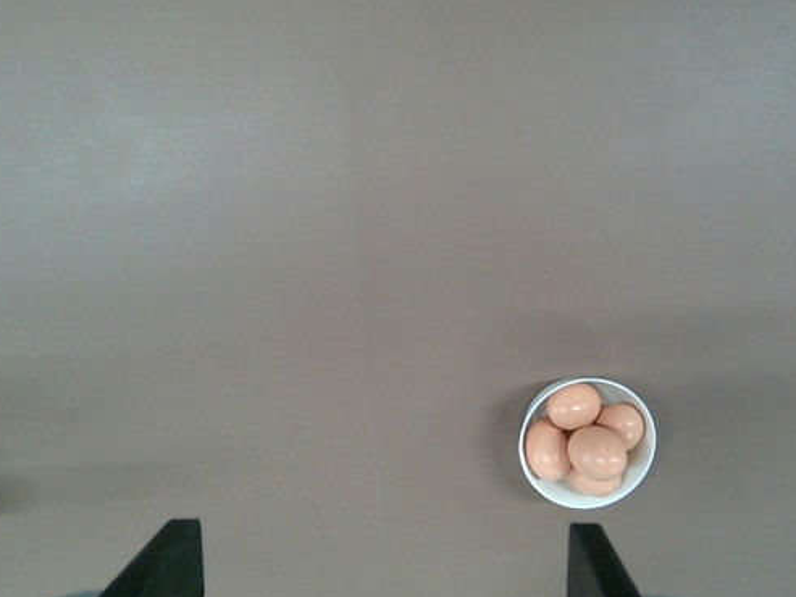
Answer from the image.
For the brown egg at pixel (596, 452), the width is 4.4 centimeters.
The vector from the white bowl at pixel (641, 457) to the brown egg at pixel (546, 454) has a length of 8.9 centimeters.
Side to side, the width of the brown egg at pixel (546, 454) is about 3.4 centimeters.
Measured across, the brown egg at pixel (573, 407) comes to 4.5 centimeters.
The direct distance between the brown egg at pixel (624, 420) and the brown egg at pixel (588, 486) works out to 6.5 centimeters.
